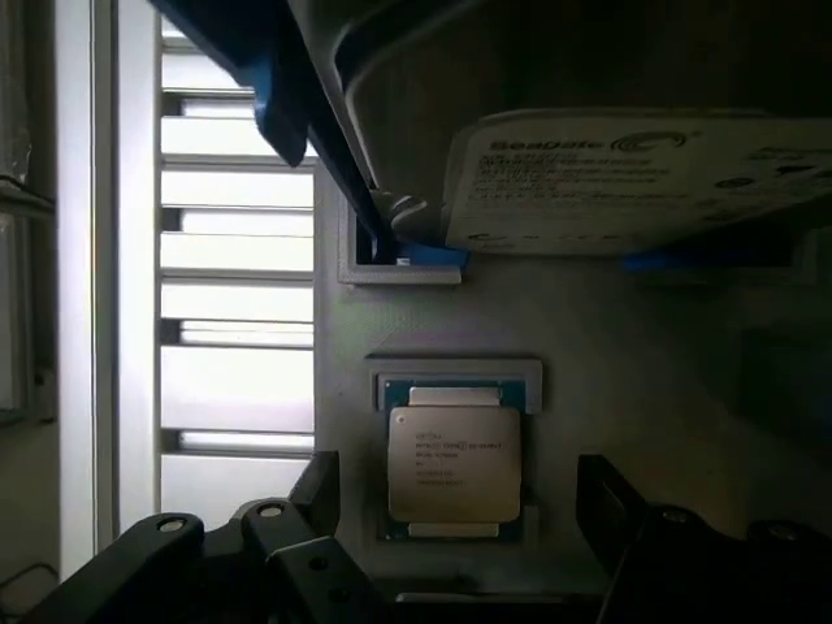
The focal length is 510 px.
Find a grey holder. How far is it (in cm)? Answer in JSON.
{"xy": [532, 385], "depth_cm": 16.4}
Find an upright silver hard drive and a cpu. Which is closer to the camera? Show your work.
Upright silver hard drive: pixel (636, 182), depth ~ 7.6 cm
Cpu: pixel (455, 456), depth ~ 16.2 cm
Comparison: 7.6 < 16.2
Answer: upright silver hard drive
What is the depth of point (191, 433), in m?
0.186
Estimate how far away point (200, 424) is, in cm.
18.4
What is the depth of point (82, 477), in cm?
18.2
